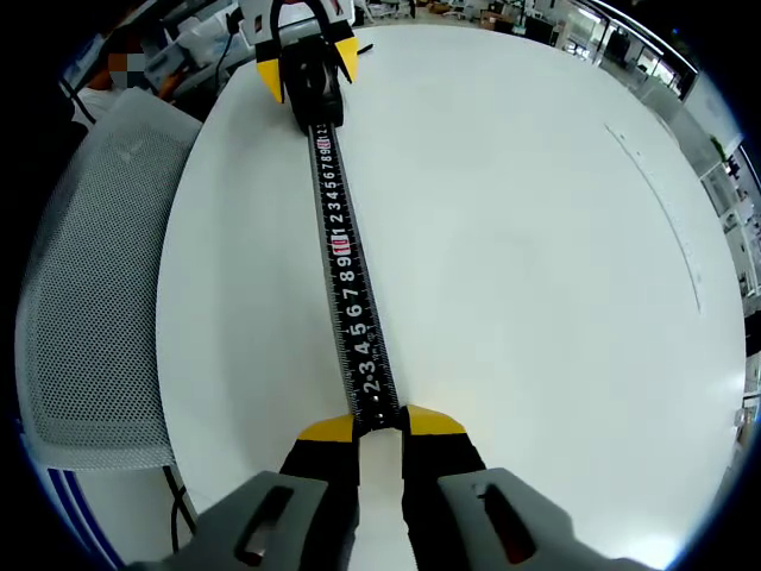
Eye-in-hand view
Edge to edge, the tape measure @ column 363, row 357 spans 23 mm.
